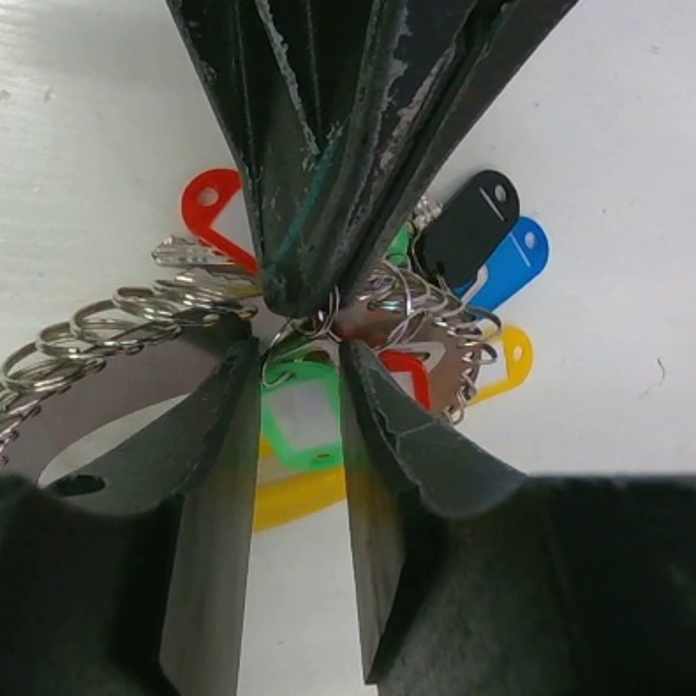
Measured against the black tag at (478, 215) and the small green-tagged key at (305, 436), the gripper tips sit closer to the small green-tagged key.
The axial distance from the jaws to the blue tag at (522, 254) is 7.2 centimeters.
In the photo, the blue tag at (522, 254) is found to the right of the gripper.
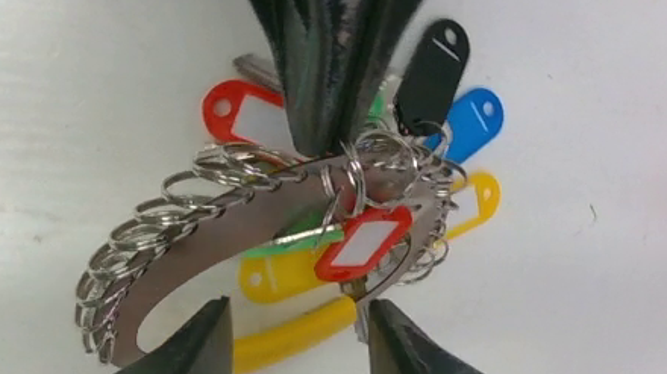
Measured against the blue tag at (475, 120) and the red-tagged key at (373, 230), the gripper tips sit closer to the red-tagged key.
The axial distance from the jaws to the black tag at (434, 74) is 10.9 centimeters.
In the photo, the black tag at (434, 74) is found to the right of the gripper.
